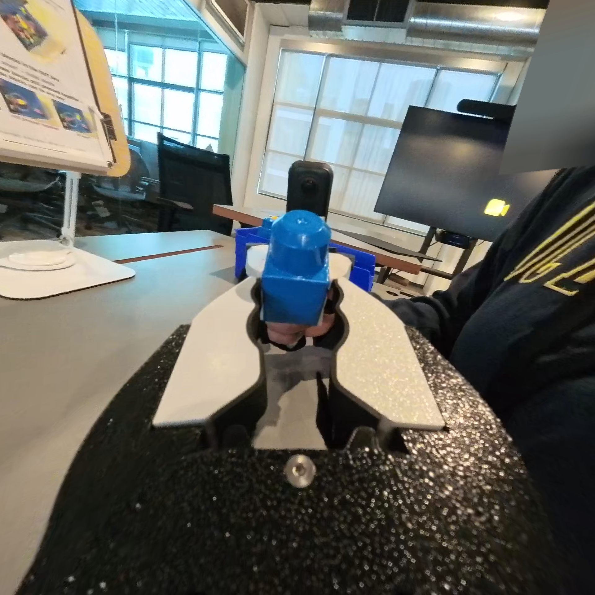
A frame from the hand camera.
Determine whether the spot at 215,175 is positioned at a distance of less than 2.2 m from the camera. Answer yes or no. Yes.
The spot at 293,86 from the spot at 336,82, distance (metres)? Reply in plain English. The direct distance between the spot at 293,86 and the spot at 336,82 works out to 0.66 m.
What's the depth to the spot at 322,351 (metres)? Reply in plain English. Measured from the camera, the spot at 322,351 is 0.35 m away.
Please compute the straight-line distance between the spot at 115,11 and the spot at 96,58. (Unit: metres) Reply in plain English. Taking depth into account, the spot at 115,11 and the spot at 96,58 are 5.36 m apart.
Find the distance between the spot at 215,175 and the spot at 322,351. (Unit: metres) Reply in plain English. A straight line from the spot at 215,175 to the spot at 322,351 would be 1.60 m long.
What margin of depth does the spot at 293,86 have over the spot at 96,58 (metres)? Reply in plain English. Depth-wise, the spot at 293,86 exceeds the spot at 96,58 by 3.44 m.
Is the spot at 336,82 less than 6 m out from the lens? Answer yes or no. Yes.
How far into the scene is the spot at 70,419, counting from the camera (metres)? Reply in plain English. By my estimate, the spot at 70,419 is 0.19 m from the camera.
